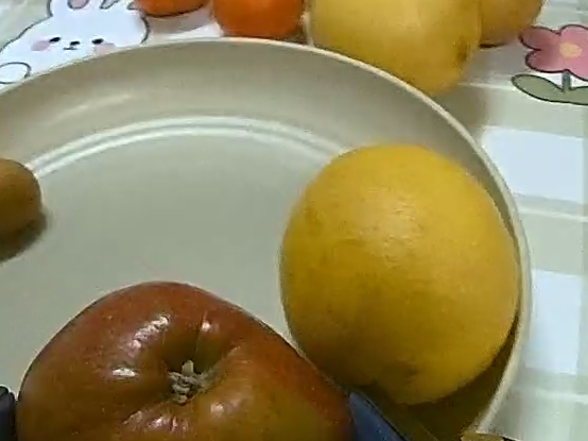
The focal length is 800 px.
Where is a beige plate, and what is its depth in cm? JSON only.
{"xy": [115, 112], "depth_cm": 30.8}
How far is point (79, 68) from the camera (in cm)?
30.5
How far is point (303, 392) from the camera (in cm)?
12.8
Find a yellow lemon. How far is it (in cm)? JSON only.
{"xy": [396, 16], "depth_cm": 27.1}
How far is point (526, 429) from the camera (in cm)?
20.2
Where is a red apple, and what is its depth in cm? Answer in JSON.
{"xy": [186, 436], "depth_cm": 12.0}
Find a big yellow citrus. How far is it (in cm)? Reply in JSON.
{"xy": [398, 271], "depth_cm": 16.4}
